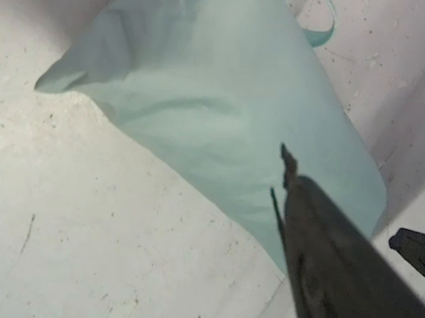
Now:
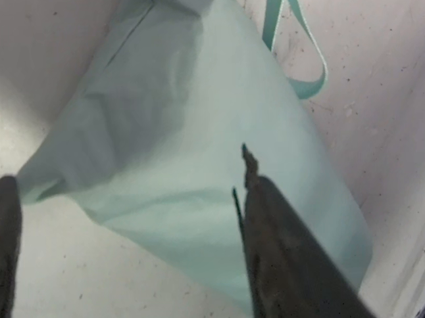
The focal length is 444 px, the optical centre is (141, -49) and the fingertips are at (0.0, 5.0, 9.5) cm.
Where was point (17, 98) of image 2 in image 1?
[47, 39]
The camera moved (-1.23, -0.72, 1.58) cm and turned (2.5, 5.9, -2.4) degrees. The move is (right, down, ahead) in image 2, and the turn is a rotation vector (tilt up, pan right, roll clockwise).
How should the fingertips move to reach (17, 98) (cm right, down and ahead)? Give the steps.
Same point in image 1: (47, 39)
Lens distortion: small
Without the rotation = (47, 39) rotated by (-2.5, -5.9, 2.4) degrees = (-7, 57)
Shift in y = 57 - 98 = -41 px
Pixels from centre = 57 - (-49) = 106 px
Depth = (focal length * move down - pixels from centre * move ahead) / shift = (444 * (-0.72) - 106 * 1.58) / (-41) = (-319.68 - 167.48) / (-41) = -487.16 / (-41) = 11.9 cm
Right of the camera ≈ -3.3 cm
Down from the camera ≈ 3.7 cm
Offset = (right, down, depth) - fingertips = (-3.3, 3.7, 11.9) - (0.0, 5.0, 9.5) = (-3.3, -1.3, 2.4) cm
Would the fingertips close on that exact spot? no
